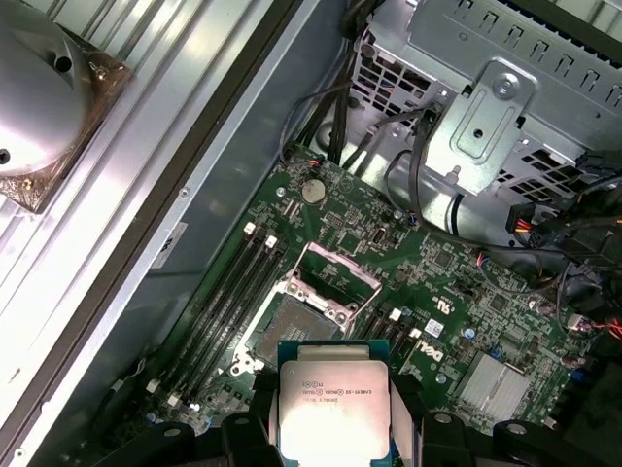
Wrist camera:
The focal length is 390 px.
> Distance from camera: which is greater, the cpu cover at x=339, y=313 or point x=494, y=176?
The cpu cover at x=339, y=313.
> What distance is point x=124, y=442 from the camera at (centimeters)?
Around 31.4 centimeters.
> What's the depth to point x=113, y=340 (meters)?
Around 0.227 meters.
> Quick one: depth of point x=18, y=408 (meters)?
Around 0.170 meters.
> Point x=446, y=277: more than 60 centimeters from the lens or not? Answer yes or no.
No.
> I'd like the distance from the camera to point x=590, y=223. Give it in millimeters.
Around 241 millimeters.
